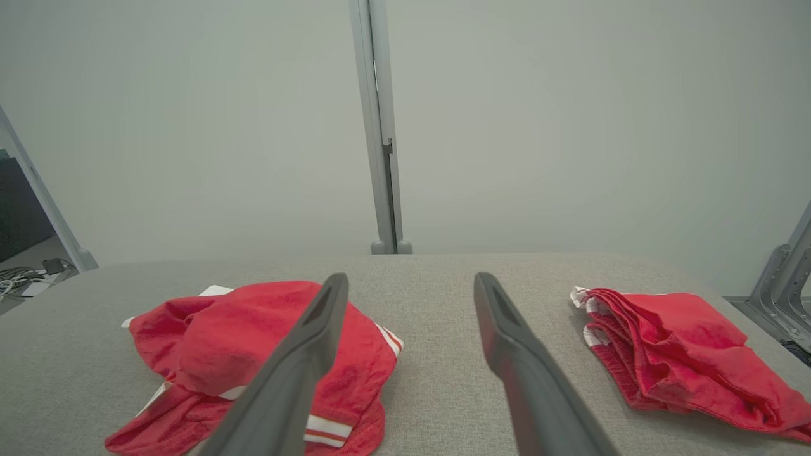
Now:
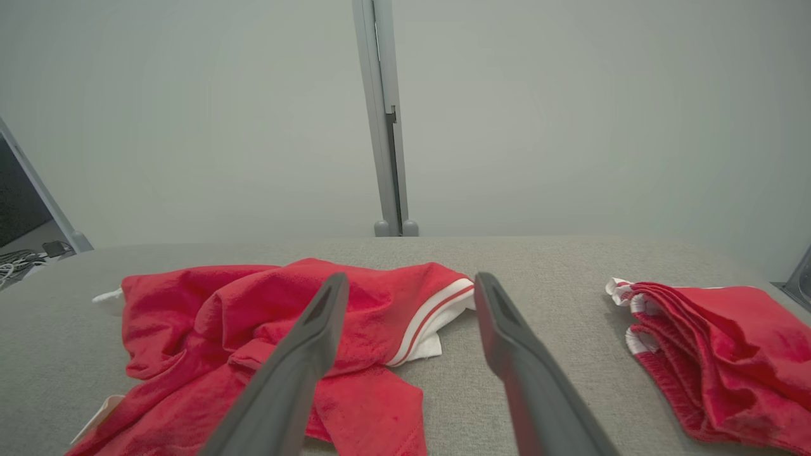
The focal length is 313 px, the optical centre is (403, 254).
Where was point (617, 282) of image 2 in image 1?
[578, 290]
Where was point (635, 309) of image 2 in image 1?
[589, 310]
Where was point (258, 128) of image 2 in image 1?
[265, 154]
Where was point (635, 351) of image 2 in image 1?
[590, 344]
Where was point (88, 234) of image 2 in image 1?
[93, 250]
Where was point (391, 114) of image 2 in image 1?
[388, 145]
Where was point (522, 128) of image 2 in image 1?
[504, 157]
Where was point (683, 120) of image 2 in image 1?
[646, 152]
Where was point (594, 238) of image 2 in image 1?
[566, 255]
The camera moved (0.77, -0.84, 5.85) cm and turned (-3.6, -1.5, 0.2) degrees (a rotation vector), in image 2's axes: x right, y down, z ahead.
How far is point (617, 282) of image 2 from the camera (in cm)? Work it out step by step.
Match in image 1: (578, 290)
Lens distortion: small
With the camera's turn undone = (578, 290) rotated by (3.6, 1.5, -0.2) degrees = (588, 270)
Parallax in x = 588 − 617 = -29 px
Pixels from centre = 588 − 403 = 185 px
Depth = (focal length × move right − pixels from centre × move ahead) ÷ parallax = (313 × 0.77 − 185 × 5.85) ÷ (-29) = (241.01 − 1082.25) ÷ (-29) = -841.24 ÷ (-29) = 29.0 cm
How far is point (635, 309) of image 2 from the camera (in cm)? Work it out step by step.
Match in image 1: (589, 310)
Lens distortion: small
With the camera's turn undone = (589, 310) rotated by (3.6, 1.5, -0.2) degrees = (599, 290)
Parallax in x = 599 − 635 = -36 px
Pixels from centre = 599 − 403 = 196 px
Depth = (focal length × move right − pixels from centre × move ahead) ÷ parallax = (313 × 0.77 − 196 × 5.85) ÷ (-36) = (241.01 − 1146.6) ÷ (-36) = -905.59 ÷ (-36) = 25.2 cm
